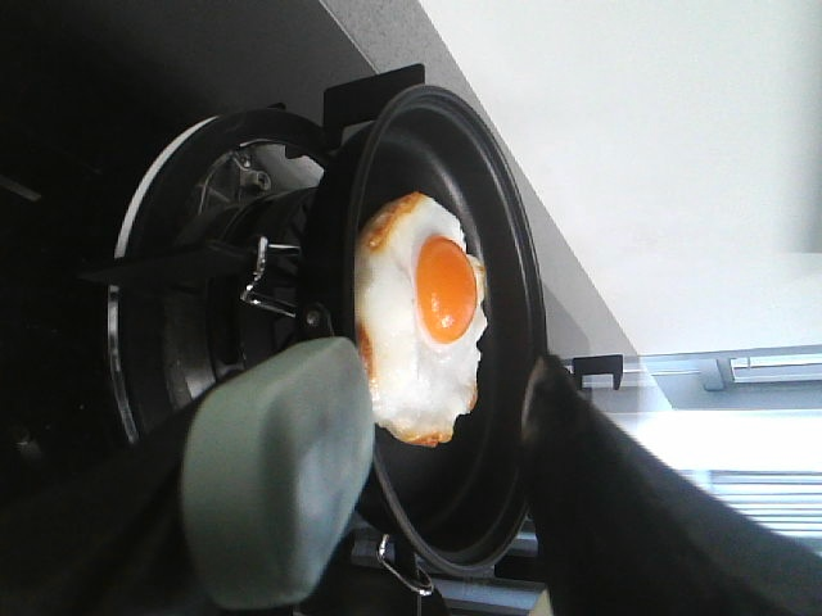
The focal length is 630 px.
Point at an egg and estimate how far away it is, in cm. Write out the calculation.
Pixel: (418, 281)
Edge pixels: (420, 193), (420, 444)
Size in the image = 444 − 193 = 251 px
Physical size ≈ 9.2 cm
Depth = focal length × physical size ÷ size in the image = 630 × 9.2 ÷ 251 = 23.1 cm
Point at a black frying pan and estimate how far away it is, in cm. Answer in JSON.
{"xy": [452, 497], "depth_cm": 24.7}
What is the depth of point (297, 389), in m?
0.093
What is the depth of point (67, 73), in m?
0.194
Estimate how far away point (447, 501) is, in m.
0.244
